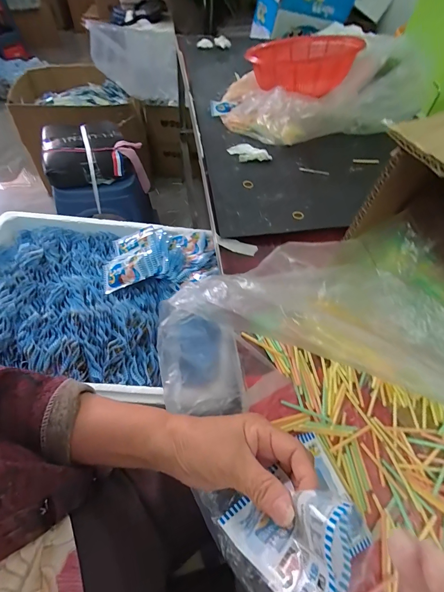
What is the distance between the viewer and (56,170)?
2.942 feet

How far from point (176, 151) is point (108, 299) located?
3.881 ft

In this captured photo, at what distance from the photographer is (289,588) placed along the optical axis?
0.560 feet

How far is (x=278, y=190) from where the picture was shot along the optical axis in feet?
1.983

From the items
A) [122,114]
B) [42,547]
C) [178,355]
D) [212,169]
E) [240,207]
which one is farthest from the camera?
[122,114]

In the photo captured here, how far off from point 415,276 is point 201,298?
260mm

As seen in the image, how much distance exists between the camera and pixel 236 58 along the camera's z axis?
1.044 metres

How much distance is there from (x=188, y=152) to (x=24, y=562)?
5.470ft

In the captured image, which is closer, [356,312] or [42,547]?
[42,547]

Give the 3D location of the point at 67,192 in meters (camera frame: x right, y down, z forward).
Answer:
(-0.491, -0.330, 0.943)

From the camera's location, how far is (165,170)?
1593 millimetres

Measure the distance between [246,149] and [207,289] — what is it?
20.35 inches

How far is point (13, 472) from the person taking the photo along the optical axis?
214 millimetres

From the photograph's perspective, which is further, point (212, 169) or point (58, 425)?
point (212, 169)

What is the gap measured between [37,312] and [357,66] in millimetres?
956

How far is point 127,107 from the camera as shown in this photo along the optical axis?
1225mm

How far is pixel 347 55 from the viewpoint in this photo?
0.718 metres

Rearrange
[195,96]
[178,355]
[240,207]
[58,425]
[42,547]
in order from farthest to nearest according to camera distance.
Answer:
1. [195,96]
2. [240,207]
3. [178,355]
4. [58,425]
5. [42,547]

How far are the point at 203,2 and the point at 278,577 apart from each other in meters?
2.959

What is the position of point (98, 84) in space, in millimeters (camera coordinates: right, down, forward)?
(-573, -980, 1373)

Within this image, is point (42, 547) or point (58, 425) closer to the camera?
point (42, 547)

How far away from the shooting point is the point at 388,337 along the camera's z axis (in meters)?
0.291

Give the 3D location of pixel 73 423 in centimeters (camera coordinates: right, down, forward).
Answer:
(-13.7, 11.7, 27.4)
